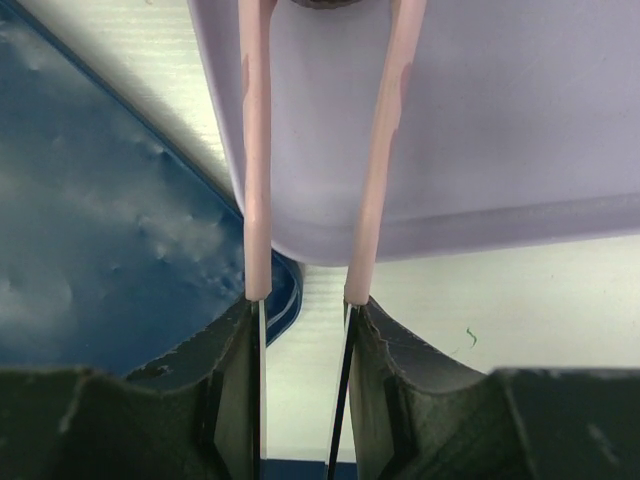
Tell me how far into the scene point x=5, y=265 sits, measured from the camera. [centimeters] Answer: 18.1 cm
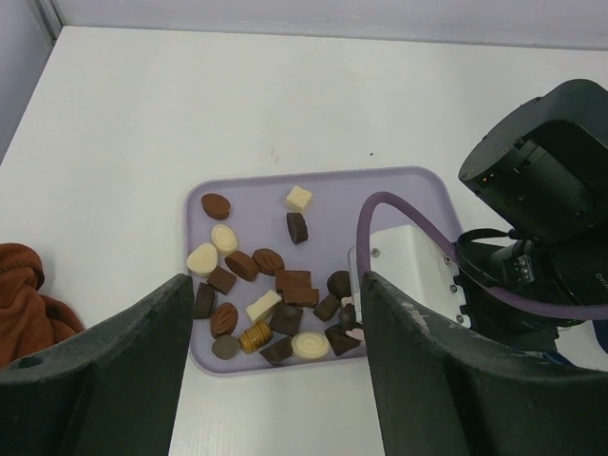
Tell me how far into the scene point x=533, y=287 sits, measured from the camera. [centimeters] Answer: 23.7 cm
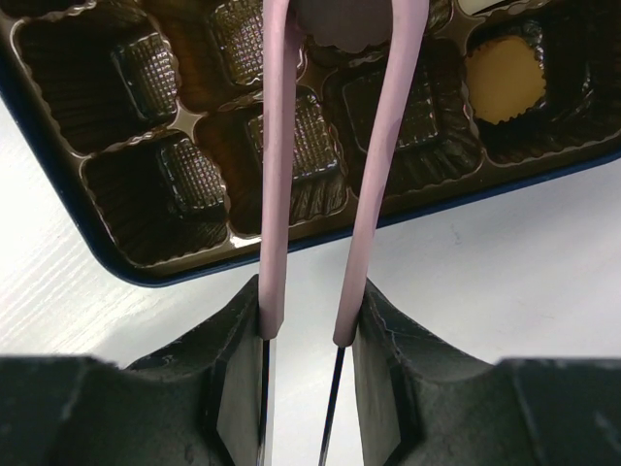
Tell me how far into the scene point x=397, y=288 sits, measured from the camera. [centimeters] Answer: 20.4 cm
